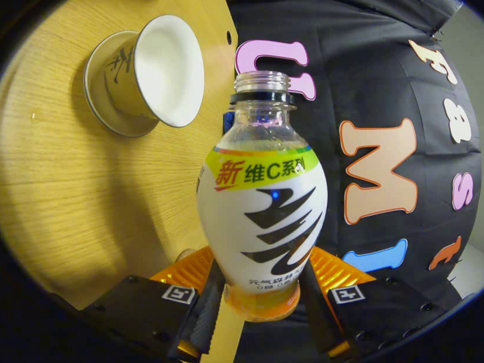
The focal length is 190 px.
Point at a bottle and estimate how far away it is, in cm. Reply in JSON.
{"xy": [262, 182], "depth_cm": 6.3}
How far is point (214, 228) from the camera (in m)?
0.069
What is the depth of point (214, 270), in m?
0.086
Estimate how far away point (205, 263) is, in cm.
9.3
